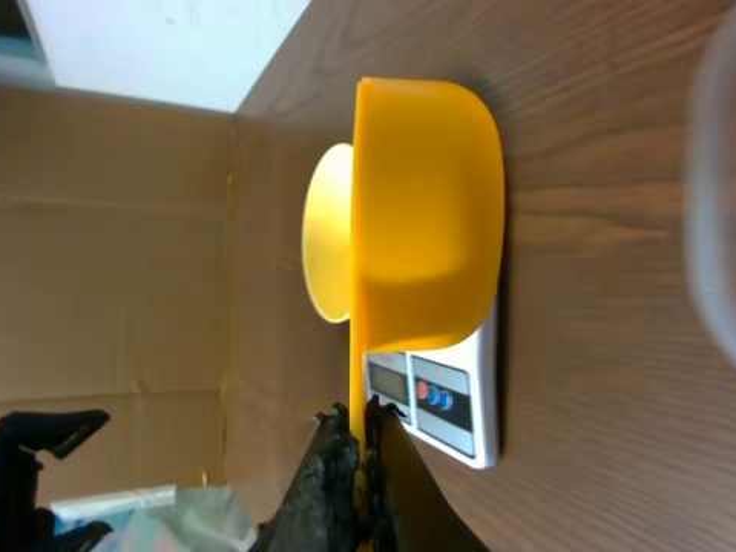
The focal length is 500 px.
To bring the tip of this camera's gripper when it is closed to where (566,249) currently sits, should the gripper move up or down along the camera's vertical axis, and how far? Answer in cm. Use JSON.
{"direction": "up", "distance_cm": 4.9}

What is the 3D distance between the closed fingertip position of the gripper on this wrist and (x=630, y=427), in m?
0.19

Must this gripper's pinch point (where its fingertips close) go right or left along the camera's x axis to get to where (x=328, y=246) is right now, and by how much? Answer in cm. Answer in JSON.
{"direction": "left", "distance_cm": 2.6}

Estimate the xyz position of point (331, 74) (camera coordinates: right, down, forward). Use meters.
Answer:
(-0.042, -0.232, 0.570)

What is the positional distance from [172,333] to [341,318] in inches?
31.76

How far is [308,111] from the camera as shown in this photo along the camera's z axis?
638 millimetres

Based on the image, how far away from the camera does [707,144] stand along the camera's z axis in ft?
0.45

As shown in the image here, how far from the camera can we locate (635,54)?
0.23m

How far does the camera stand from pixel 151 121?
1.01 meters

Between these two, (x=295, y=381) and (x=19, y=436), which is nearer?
(x=19, y=436)

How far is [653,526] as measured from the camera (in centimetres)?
22.3

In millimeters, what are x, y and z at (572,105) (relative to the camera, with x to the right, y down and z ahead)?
(108, -91, 267)

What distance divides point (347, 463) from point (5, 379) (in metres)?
1.09

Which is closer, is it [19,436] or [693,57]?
[693,57]

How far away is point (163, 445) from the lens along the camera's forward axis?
3.371ft

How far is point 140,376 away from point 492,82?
0.94m

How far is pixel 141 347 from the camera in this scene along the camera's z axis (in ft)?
3.31

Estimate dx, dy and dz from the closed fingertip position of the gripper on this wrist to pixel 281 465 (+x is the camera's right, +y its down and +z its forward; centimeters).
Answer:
(-11.9, 23.5, 61.0)

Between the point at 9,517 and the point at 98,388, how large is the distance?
2.154 ft

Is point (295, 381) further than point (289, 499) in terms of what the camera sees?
Yes

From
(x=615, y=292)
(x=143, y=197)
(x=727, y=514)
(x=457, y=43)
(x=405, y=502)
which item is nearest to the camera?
(x=405, y=502)

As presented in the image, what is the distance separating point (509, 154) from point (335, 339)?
0.988 feet

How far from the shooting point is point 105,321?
0.98 m

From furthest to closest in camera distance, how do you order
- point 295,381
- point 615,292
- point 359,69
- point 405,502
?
point 295,381, point 359,69, point 615,292, point 405,502

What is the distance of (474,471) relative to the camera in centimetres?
33.0

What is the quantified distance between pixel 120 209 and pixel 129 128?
169 mm

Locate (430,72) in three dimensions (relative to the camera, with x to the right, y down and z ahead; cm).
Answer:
(4.8, -15.8, 38.7)
